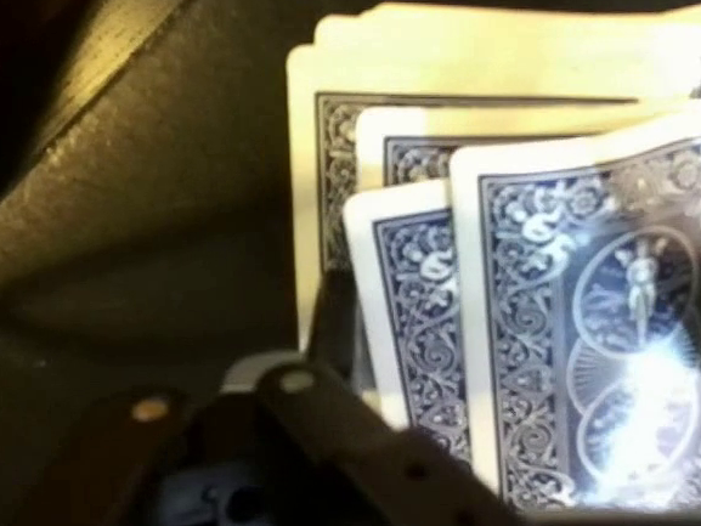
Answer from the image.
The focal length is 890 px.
Along the camera's viewing axis, the spot at pixel 667,412 is sixteen centimetres out.
In this image, the depth of the top card near 526,312 is roughly fifteen centimetres.
The real-world distance between the spot at pixel 557,117 and the top card near 526,312 is approximately three centimetres.
